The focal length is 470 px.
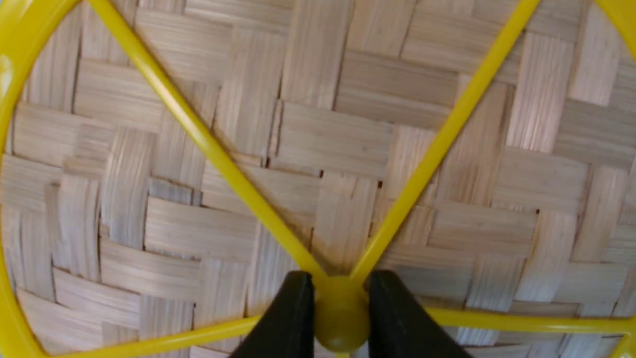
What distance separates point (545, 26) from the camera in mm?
116

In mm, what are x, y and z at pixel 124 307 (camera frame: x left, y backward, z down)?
(55, -137, 37)

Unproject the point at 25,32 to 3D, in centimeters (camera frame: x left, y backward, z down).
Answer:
(7.4, -12.2, -3.7)

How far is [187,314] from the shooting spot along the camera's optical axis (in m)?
0.135

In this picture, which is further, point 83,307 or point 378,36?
point 83,307

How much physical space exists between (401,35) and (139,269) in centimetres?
9.3

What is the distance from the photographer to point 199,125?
11.8cm

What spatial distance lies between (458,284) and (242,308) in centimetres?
6.1

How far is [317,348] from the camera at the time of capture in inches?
5.37

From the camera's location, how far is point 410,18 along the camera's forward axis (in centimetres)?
11.1

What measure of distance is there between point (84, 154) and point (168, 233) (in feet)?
0.098

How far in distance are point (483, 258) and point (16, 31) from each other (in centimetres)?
13.5

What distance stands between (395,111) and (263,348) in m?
0.064

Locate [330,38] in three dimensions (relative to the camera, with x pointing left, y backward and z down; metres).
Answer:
(-0.003, -0.112, -0.033)

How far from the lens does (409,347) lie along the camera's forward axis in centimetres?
8.0

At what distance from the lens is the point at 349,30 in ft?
0.365

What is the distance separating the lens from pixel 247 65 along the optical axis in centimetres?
11.6

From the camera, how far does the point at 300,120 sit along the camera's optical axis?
0.385 ft

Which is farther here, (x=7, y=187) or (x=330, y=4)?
(x=7, y=187)

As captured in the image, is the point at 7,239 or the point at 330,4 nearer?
the point at 330,4

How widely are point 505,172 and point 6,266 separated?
146 mm
